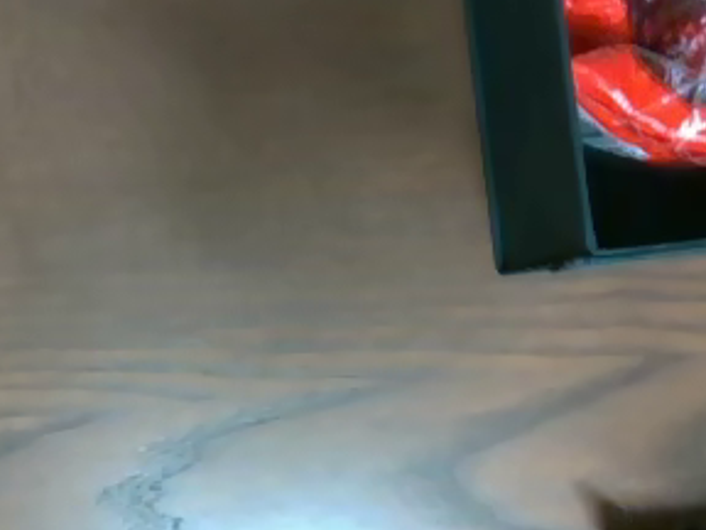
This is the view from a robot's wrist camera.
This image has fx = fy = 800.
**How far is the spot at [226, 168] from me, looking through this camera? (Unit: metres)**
~0.297 m

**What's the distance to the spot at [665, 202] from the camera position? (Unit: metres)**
~0.310 m

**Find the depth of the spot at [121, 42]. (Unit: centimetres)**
~29.6 cm

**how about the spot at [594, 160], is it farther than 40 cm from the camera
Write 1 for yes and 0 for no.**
0

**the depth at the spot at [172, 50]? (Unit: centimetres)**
~29.8 cm

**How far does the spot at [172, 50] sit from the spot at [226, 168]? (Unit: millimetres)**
~49 mm

